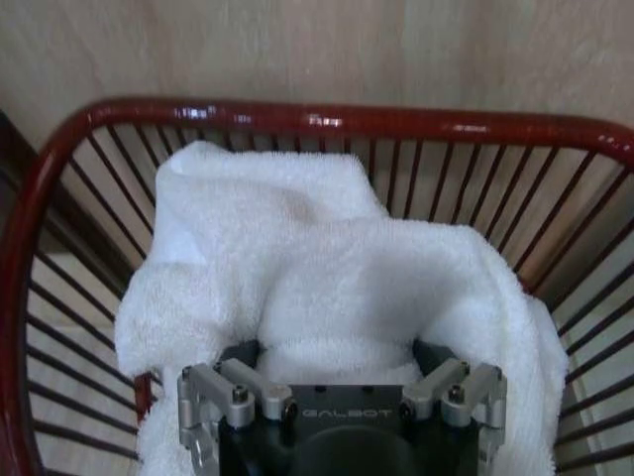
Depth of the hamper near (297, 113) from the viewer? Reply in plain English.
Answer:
10 inches or so.
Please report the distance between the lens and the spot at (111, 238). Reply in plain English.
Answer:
I'd estimate 15 inches.
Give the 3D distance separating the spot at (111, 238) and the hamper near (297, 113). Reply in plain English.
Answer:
About 11 inches.
